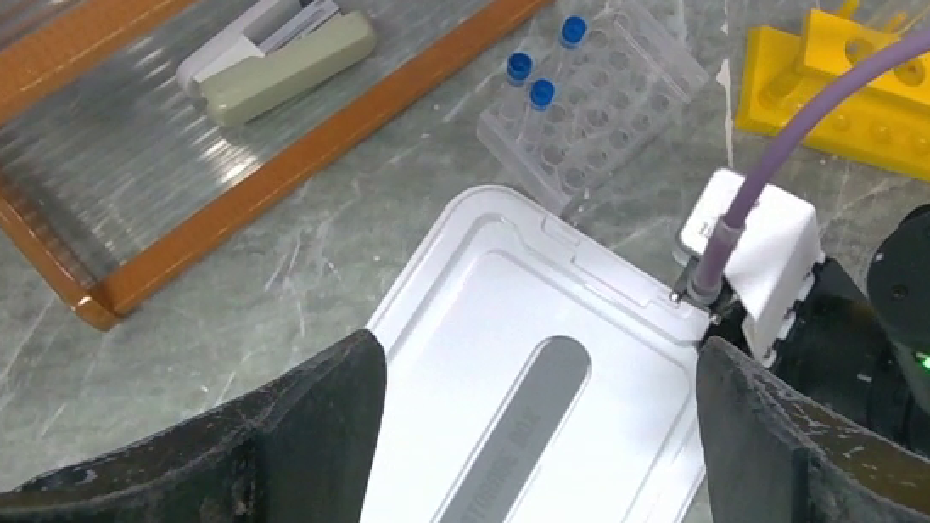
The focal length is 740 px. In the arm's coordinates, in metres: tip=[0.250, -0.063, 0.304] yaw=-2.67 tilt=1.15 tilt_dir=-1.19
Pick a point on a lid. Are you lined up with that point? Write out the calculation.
Lid: pixel (515, 438)
Where the gripper would land, going straight down: (456, 407)
Error right in the picture ~ 0.035 m
Error up in the picture ~ -0.017 m
Picture right, in the arm's axes = (cos(yaw), sin(yaw)) = (cos(-2.67), sin(-2.67)) = (-0.891, -0.454)
Picture up, in the arm's axes = (-sin(yaw), cos(yaw)) = (0.454, -0.891)
Move = error right * picture right + error up * picture up = 0.035 * (-0.891, -0.454) + (-0.017) * (0.454, -0.891) = (-0.039, -0.001) m
New position = tip + move = (0.250, -0.063) + (-0.039, -0.001) = (0.211, -0.064) m
Distance to move = sqrt((-0.039)**2 + (-0.001)**2) = 0.039 m
Lined up (within 0.02 m)? 0.039 >= 0.02, so no
